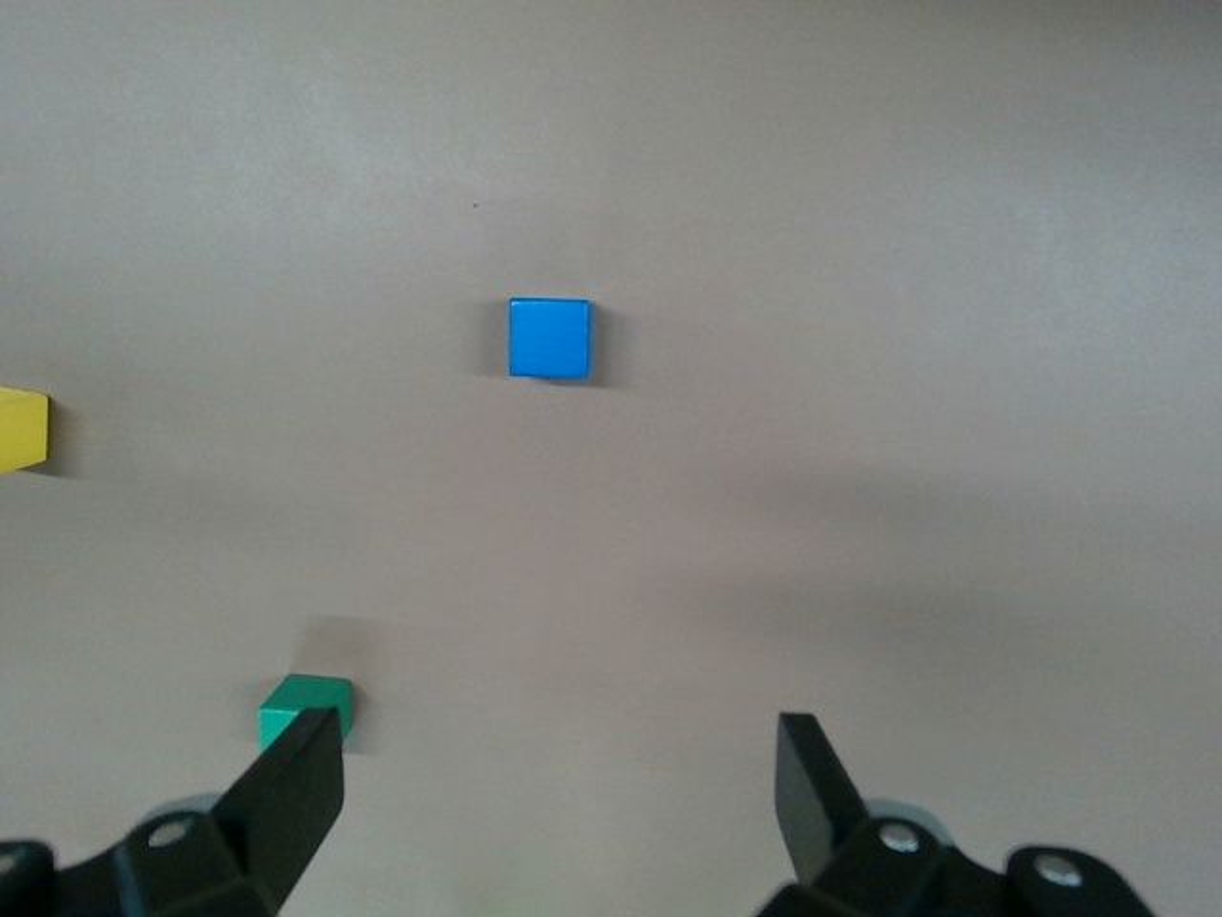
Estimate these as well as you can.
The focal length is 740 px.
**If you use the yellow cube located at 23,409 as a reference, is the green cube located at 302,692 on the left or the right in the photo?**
right

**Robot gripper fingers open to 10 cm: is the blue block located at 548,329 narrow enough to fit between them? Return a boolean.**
true

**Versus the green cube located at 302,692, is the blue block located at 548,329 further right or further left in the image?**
right

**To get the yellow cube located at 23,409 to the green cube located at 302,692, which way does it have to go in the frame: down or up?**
down

